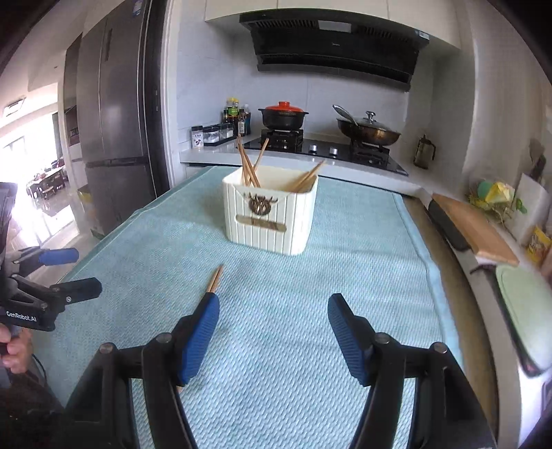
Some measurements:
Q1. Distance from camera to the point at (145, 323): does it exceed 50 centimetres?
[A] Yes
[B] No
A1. B

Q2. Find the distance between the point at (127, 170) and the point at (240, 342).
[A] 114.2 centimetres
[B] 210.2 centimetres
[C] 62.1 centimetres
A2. A

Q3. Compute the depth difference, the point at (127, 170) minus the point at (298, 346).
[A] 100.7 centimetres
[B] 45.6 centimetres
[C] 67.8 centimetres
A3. C

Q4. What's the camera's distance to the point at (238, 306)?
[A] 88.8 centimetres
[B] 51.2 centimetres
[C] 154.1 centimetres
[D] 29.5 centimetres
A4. D

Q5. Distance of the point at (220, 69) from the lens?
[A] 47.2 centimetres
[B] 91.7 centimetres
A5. B

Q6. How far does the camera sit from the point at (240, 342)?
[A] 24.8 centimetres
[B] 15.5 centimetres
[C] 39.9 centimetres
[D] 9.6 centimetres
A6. A

